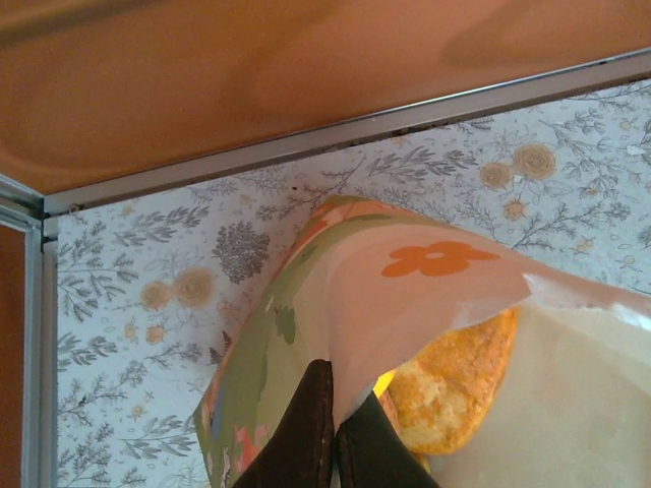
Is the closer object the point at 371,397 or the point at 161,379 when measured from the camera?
the point at 371,397

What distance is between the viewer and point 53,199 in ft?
1.509

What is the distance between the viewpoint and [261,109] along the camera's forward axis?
402 mm

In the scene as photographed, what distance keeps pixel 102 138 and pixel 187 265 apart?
154 mm

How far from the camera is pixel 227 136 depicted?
43.2 centimetres

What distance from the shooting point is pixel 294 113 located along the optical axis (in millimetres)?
417

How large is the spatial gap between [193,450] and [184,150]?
0.304m

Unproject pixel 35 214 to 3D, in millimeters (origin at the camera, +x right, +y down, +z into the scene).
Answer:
(-339, -34, 457)

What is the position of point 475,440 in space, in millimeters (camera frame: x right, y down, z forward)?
(74, 98, 195)

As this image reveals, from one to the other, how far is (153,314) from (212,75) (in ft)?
0.765

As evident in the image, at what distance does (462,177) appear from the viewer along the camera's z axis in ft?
1.283

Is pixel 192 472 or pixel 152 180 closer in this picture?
pixel 192 472

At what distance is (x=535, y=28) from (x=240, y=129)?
0.304 metres

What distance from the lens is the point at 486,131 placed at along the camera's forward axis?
401 mm

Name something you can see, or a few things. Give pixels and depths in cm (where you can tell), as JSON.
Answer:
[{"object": "flower-printed paper bag wall", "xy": [356, 276]}, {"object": "golden bread", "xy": [458, 381], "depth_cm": 18.9}]

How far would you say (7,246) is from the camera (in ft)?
1.459

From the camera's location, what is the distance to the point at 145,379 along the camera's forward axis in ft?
1.228

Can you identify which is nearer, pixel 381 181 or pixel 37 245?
pixel 381 181
